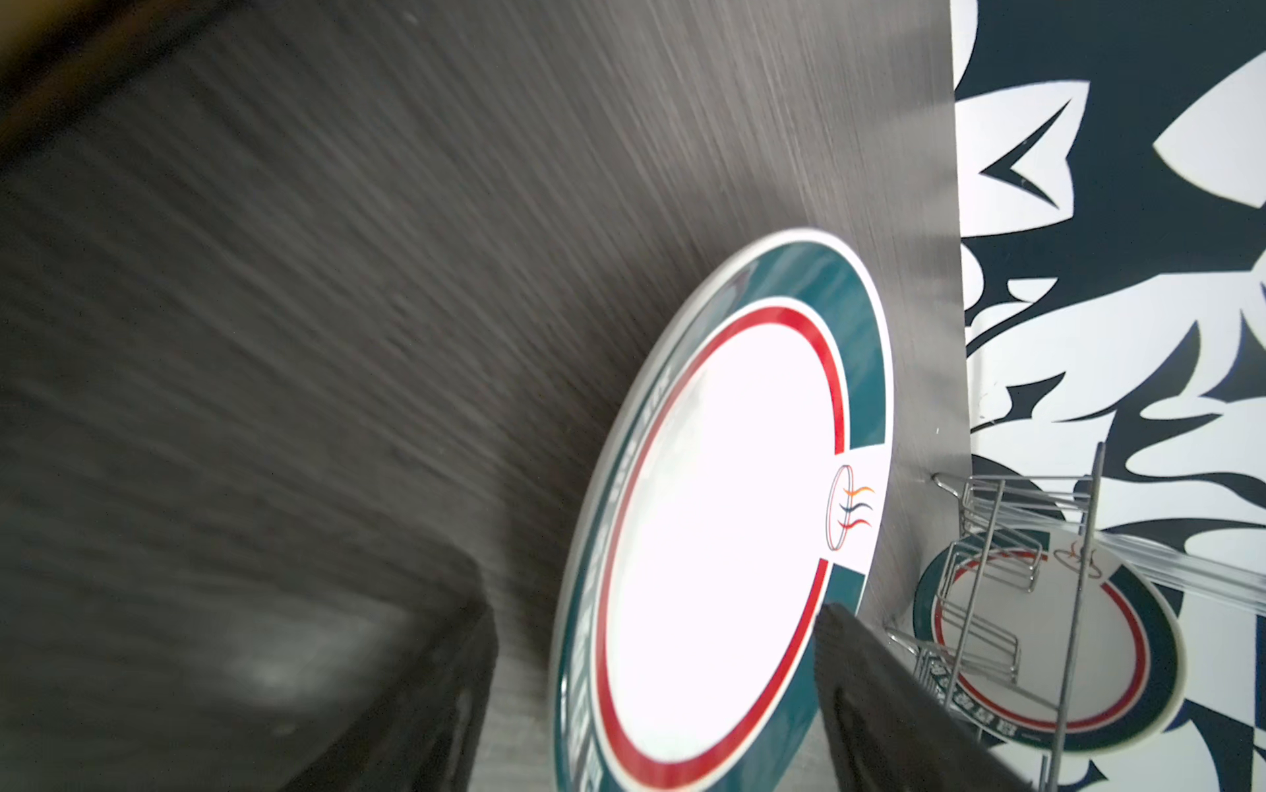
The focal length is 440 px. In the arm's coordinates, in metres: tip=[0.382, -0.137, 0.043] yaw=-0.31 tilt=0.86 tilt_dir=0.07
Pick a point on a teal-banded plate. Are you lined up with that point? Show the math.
Teal-banded plate: at (732, 509)
Going straight down, the gripper lands at: (594, 599)
Error right in the picture ≈ 0.069 m
Error up in the picture ≈ -0.005 m (measured parallel to the ground, though from here the point appears above the landing spot)
Picture right, in the arm's axes = (cos(yaw), sin(yaw)) = (cos(-0.31), sin(-0.31)) = (0.952, -0.305)
Picture up, in the arm's axes = (-sin(yaw), cos(yaw)) = (0.305, 0.952)
Move = error right × picture right + error up × picture up = 0.069 × (0.952, -0.305) + (-0.005) × (0.305, 0.952) = (0.064, -0.026) m
Goal = tip + move = (0.382, -0.137) + (0.064, -0.026) = (0.446, -0.163) m
Distance to move = √(0.064² + (-0.026)²) = 0.069 m
Lined up (within 0.02 m)? 0.069 ≥ 0.02, so no
